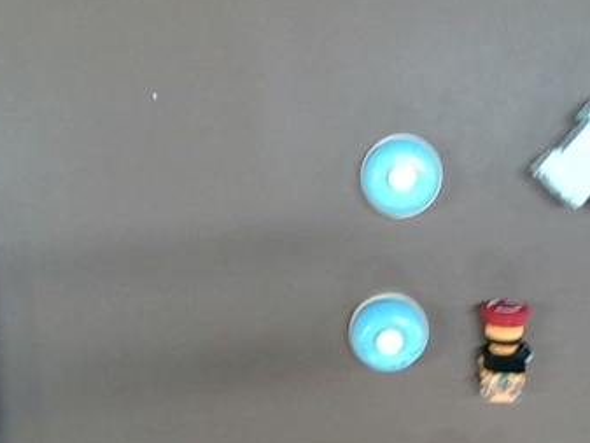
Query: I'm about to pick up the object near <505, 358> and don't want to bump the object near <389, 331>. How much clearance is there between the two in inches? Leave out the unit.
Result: 1.6
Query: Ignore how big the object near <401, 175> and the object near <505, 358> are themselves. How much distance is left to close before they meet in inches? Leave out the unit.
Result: 3.5
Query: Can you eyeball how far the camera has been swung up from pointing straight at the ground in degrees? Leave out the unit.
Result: 9
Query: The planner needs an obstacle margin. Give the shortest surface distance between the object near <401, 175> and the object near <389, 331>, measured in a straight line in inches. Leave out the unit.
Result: 2.3
